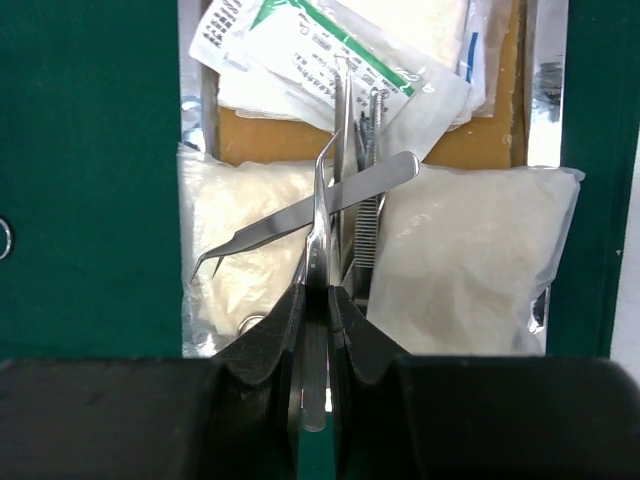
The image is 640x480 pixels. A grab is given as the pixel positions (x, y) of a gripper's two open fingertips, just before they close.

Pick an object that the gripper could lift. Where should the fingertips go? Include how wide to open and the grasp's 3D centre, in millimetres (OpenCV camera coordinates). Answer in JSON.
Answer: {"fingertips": [[209, 220], [242, 277]], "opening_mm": 35, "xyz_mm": [-49, 6, 209]}

